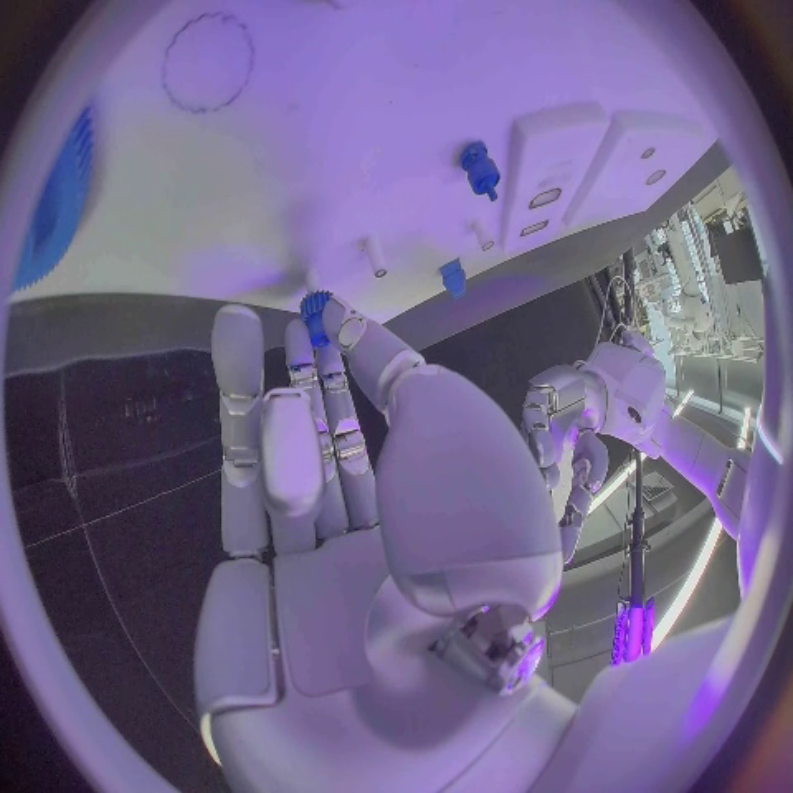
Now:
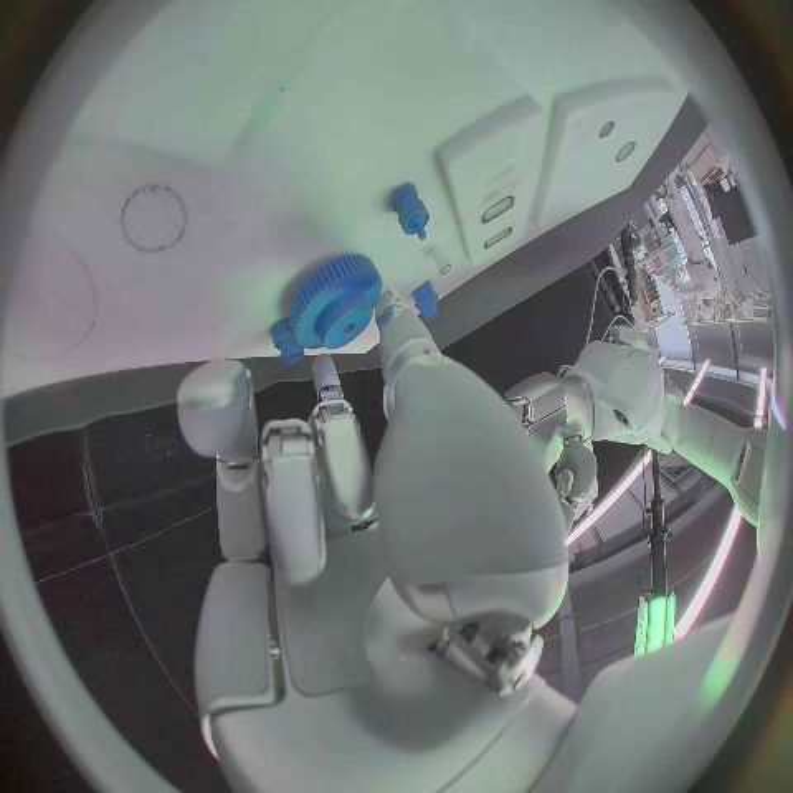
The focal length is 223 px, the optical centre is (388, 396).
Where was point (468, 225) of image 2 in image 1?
[517, 206]
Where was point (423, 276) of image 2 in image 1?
[457, 252]
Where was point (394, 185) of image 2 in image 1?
[468, 140]
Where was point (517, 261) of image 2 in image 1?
[537, 259]
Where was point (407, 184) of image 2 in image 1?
[481, 143]
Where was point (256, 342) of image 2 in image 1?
[272, 290]
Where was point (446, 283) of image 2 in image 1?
[476, 263]
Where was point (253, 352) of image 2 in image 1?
[267, 301]
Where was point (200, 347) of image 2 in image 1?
[207, 283]
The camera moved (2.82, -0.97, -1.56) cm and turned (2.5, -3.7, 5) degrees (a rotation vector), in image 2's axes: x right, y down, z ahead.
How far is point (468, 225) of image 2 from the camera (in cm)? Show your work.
Match in image 1: (517, 206)
Lens distortion: too large to triangulate
Depth ≈ 12.3 cm
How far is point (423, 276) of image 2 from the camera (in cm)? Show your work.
Match in image 1: (457, 252)
Lens distortion: too large to triangulate
Depth ≈ 18.4 cm
